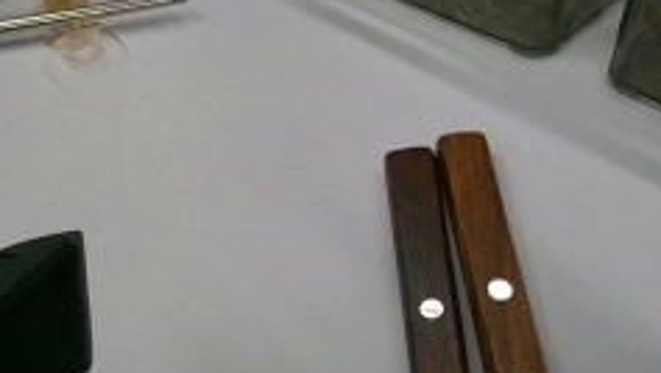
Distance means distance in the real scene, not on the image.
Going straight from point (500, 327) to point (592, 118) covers 0.094 m.
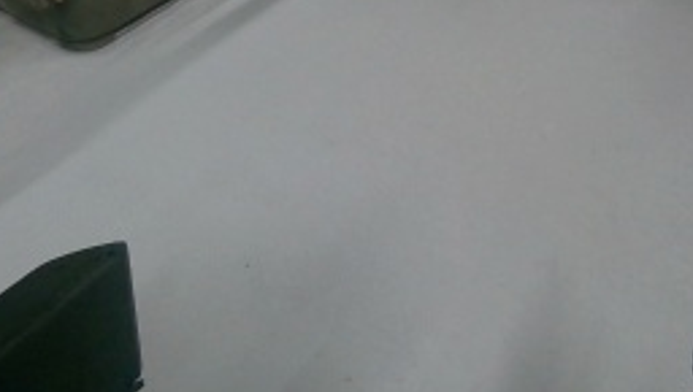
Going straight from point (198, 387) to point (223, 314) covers 0.019 m.
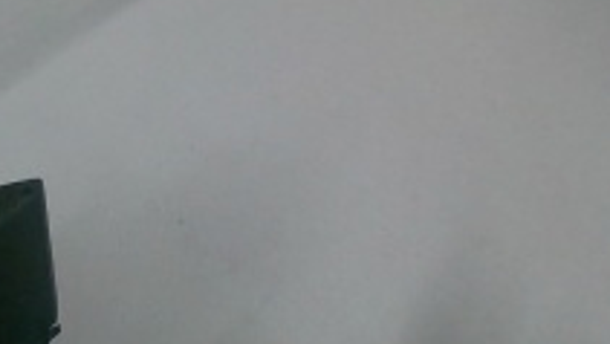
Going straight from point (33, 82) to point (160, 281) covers 0.075 m.
